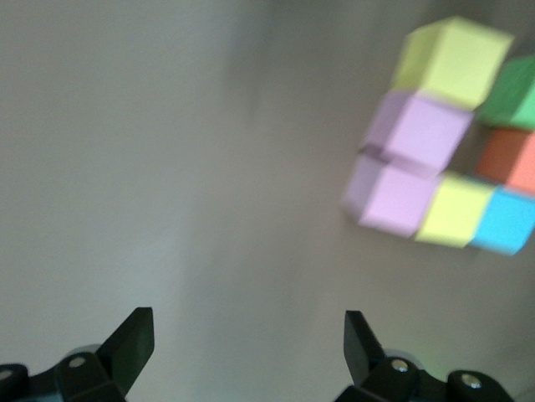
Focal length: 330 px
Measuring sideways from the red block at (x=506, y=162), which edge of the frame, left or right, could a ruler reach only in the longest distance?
left
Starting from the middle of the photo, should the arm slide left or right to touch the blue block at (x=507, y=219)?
right
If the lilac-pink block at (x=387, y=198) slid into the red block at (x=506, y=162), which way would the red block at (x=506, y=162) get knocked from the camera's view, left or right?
right
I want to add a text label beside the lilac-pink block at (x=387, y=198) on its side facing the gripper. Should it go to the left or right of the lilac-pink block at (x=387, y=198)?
left
